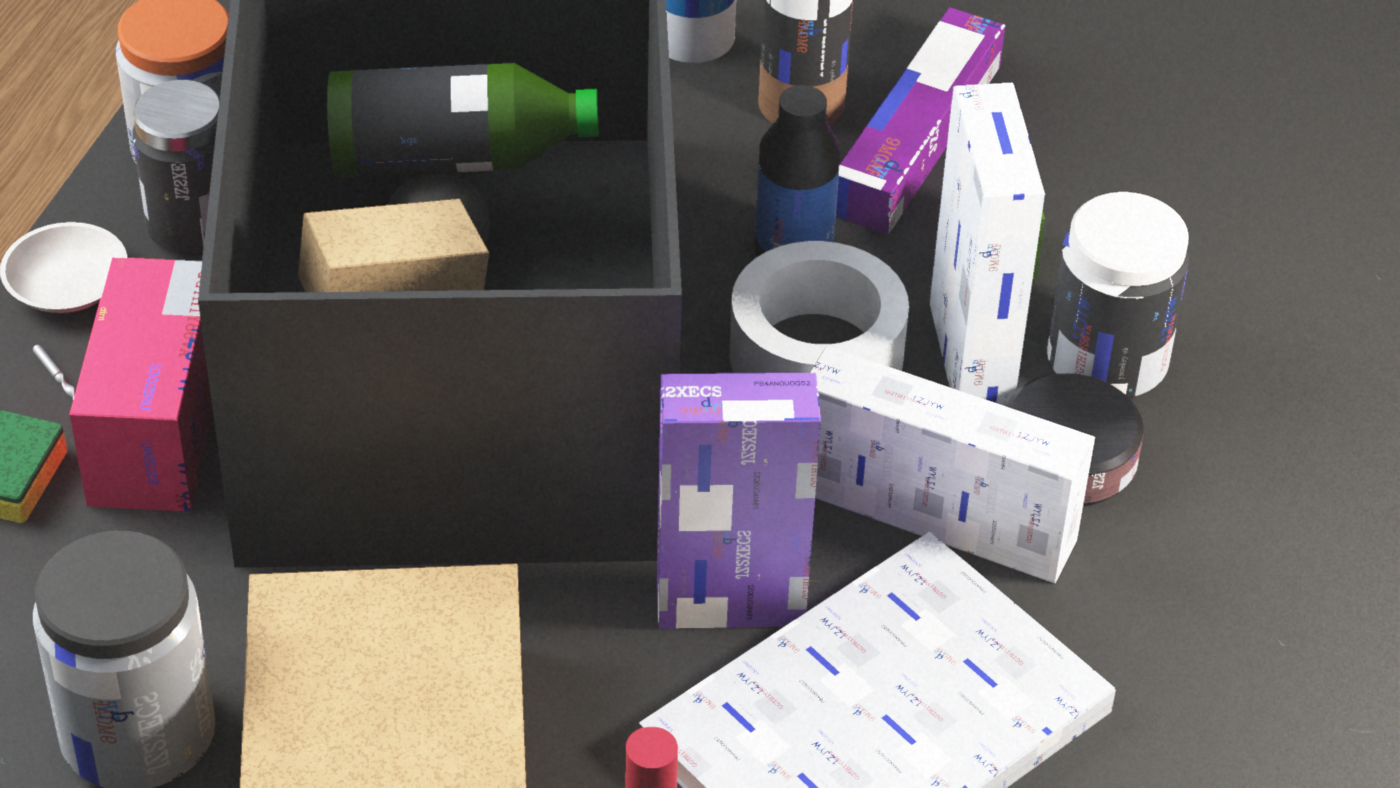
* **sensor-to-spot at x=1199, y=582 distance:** 5.8 feet
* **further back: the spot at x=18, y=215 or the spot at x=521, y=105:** the spot at x=18, y=215
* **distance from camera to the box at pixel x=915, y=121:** 6.5 feet
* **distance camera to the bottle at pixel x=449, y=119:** 6.1 feet
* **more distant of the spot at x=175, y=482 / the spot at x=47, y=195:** the spot at x=47, y=195
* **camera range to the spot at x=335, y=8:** 6.3 feet
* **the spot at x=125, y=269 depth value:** 5.9 feet
